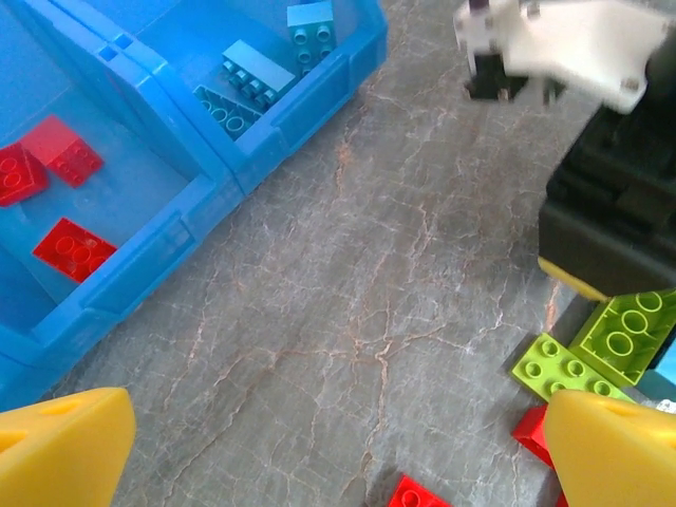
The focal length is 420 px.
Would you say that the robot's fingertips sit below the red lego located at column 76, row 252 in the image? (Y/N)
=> Y.
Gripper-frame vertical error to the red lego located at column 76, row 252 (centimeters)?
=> You'd move 4.7 cm down.
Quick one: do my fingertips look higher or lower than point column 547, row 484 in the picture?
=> The fingertips are higher in the picture.
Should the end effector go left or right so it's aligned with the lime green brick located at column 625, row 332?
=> Hmm, right.
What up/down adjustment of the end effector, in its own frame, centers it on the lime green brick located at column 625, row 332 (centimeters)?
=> It's 6.6 cm down.
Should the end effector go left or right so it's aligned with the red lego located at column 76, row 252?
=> Hmm, left.
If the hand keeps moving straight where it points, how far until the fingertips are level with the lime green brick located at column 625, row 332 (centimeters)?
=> Roughly 11.9 cm ahead of the tips.
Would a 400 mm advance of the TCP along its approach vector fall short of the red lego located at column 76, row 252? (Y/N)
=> N.
